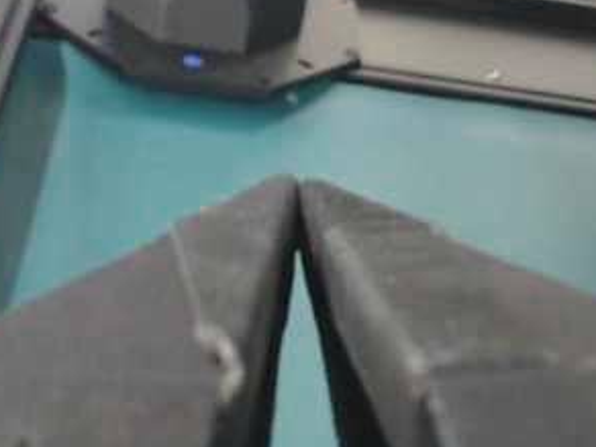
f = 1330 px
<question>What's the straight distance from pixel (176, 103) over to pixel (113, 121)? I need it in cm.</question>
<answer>Approximately 4.7cm.</answer>
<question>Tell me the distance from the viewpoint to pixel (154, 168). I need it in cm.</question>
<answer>Approximately 70.8cm.</answer>
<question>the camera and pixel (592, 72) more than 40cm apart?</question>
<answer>Yep.</answer>
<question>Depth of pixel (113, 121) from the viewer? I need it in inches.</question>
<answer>Approximately 29.2in.</answer>
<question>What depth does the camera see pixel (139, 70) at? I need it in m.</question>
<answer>Approximately 0.775m.</answer>
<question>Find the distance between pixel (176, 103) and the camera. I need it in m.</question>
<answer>Approximately 0.773m.</answer>
